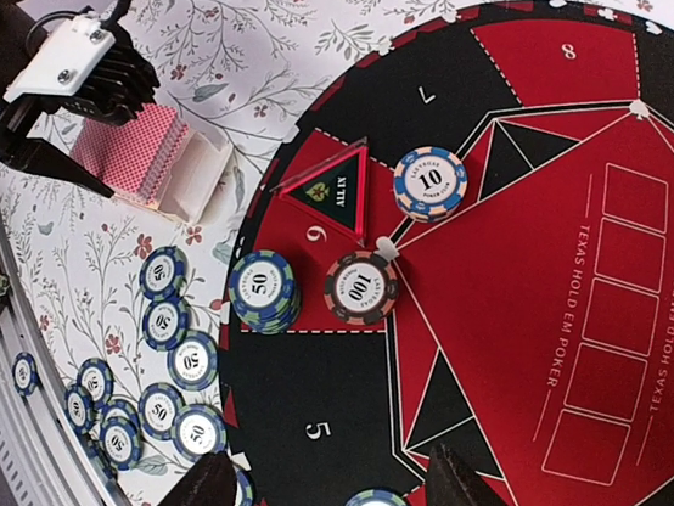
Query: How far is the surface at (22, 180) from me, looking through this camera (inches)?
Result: Roughly 14.1 in from the viewpoint.
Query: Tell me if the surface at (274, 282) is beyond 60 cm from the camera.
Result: No.
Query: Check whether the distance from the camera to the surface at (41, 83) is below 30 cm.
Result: Yes.
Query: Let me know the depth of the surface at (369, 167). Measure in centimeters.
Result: Roughly 25.4 cm from the viewpoint.
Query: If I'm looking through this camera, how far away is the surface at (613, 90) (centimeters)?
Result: The surface at (613, 90) sits about 22.7 cm away.
